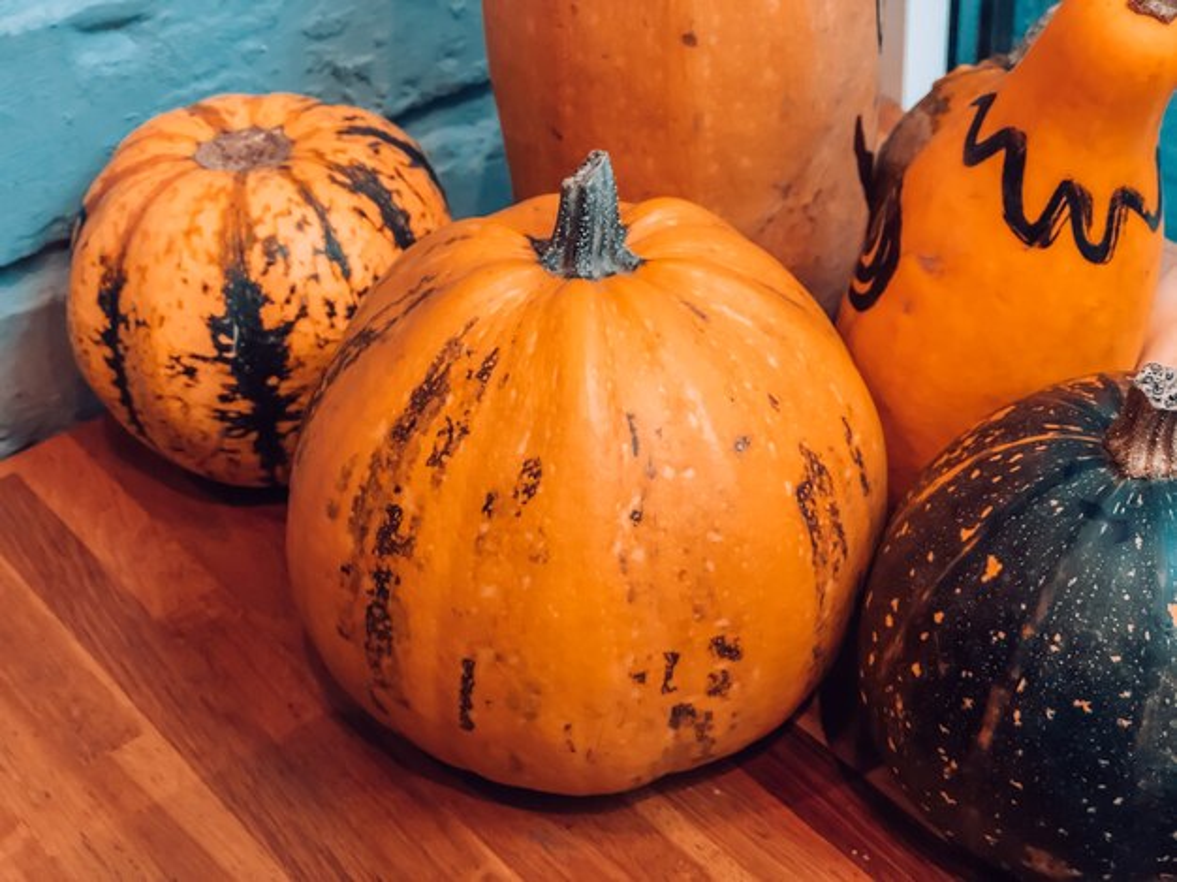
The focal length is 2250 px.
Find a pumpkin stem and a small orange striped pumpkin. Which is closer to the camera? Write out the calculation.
Pumpkin stem: pixel (589, 226), depth: about 79.5 cm
Small orange striped pumpkin: pixel (235, 267), depth: about 91.3 cm
Comparison: 79.5 < 91.3
Answer: pumpkin stem
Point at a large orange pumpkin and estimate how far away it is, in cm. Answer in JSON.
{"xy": [587, 493], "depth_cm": 76.3}
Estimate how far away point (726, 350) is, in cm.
79.0
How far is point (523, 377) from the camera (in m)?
0.774
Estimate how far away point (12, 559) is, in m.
0.955
